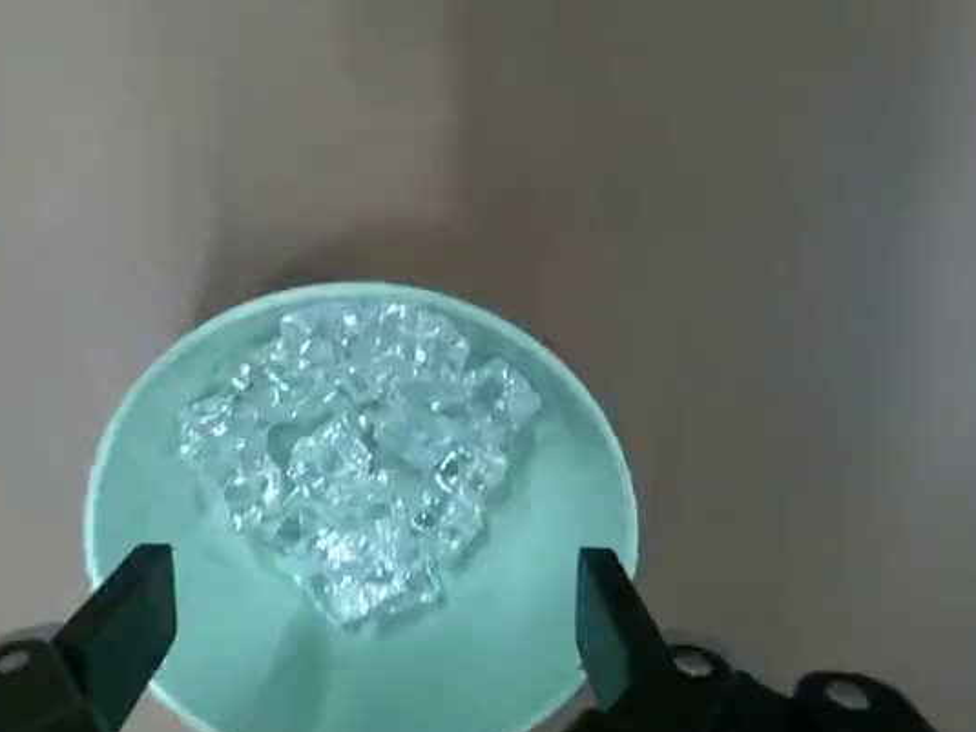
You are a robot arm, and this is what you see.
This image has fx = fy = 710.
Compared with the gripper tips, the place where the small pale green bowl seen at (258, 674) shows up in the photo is lower.
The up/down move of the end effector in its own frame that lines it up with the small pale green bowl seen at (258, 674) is 5.3 centimeters down.
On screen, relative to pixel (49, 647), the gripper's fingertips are higher.
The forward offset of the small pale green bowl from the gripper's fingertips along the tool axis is 3.8 centimeters.
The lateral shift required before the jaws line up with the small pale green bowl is 3.8 centimeters left.
